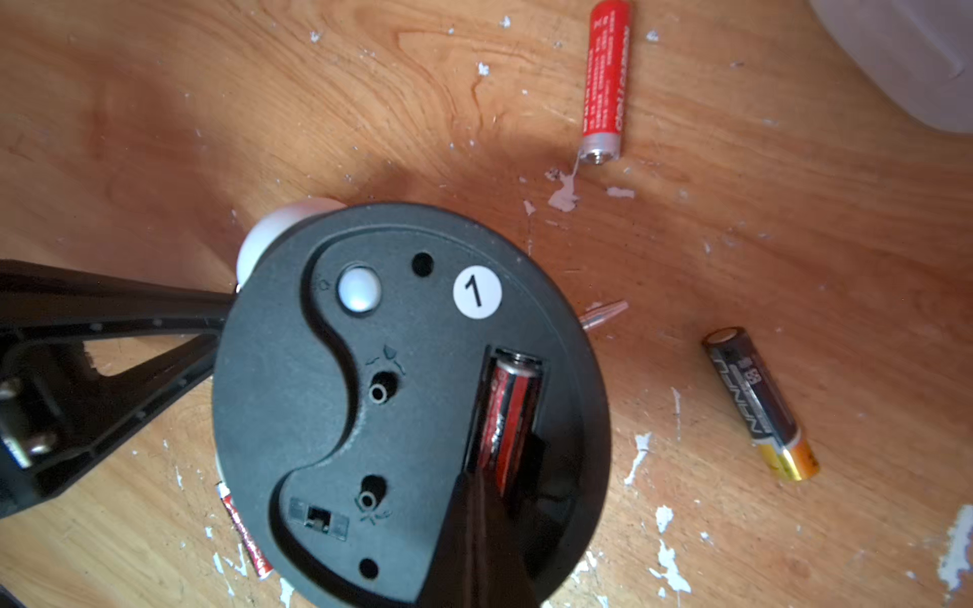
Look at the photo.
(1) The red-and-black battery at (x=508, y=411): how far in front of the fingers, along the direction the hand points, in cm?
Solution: 0.6
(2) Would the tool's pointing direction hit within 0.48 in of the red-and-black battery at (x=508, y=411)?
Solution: Nope.
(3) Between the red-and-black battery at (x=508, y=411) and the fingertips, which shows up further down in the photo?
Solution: The fingertips.
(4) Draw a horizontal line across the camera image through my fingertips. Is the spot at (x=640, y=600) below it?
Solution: Yep.
